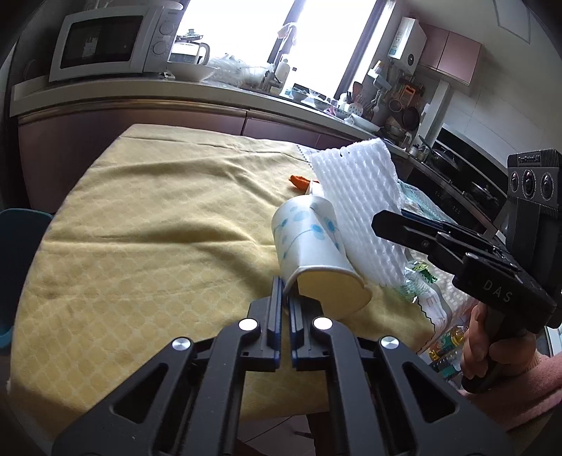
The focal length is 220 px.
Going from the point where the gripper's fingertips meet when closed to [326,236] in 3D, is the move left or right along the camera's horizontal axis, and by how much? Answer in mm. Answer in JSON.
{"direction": "right", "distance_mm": 23}

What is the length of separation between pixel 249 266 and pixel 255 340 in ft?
0.297

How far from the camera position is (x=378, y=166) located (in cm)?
13.4

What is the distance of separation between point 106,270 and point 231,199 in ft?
0.486

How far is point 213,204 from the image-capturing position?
0.679 feet

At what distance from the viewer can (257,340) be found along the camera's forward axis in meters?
0.071

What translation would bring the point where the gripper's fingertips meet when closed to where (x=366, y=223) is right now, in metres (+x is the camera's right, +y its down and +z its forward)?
(0.060, -0.038, 0.017)

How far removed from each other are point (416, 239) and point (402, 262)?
0.103 feet

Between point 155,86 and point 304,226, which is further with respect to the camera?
point 155,86

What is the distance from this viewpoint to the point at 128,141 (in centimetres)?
25.2

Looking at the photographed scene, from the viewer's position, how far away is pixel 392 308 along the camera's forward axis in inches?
7.09

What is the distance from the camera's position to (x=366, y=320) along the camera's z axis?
0.159 meters

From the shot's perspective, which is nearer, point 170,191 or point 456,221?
point 170,191

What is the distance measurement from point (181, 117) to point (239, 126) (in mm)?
185

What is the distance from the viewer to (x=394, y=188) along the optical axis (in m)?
0.130

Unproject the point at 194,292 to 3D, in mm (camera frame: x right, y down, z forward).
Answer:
(-59, 43, 129)

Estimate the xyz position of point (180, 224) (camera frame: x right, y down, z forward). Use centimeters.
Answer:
(-8.6, -0.2, 16.6)

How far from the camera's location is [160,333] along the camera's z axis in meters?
0.098

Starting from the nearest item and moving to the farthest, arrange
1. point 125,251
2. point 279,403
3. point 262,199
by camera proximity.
point 279,403
point 125,251
point 262,199

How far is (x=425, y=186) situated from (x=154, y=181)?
5.603 ft

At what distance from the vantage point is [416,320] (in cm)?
17.6

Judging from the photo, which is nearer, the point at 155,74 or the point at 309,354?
the point at 309,354

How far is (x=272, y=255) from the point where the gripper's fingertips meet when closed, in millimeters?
55

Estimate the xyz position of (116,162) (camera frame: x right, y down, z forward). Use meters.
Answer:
(-0.207, -0.080, 0.200)

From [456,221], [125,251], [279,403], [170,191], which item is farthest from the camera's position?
[456,221]

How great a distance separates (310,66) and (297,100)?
0.387m

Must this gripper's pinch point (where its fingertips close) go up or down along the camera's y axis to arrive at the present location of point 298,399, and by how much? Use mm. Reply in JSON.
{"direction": "down", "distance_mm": 63}
